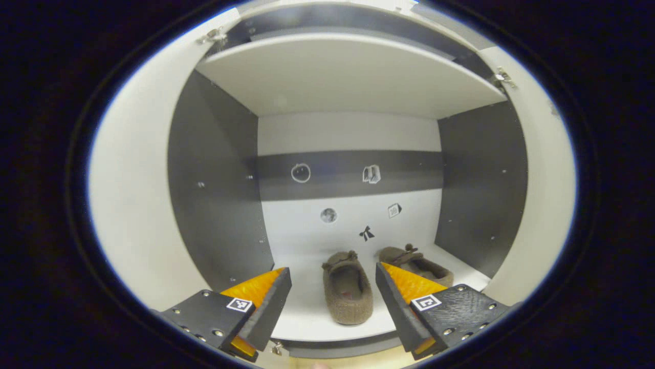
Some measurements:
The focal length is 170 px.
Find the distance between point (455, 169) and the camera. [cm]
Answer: 34.8 cm
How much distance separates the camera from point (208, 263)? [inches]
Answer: 5.5 in
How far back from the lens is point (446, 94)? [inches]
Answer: 8.2 in
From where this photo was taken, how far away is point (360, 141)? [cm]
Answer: 37.4 cm
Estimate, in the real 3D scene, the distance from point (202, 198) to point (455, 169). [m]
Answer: 0.546 m
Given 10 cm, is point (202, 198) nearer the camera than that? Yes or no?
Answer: no
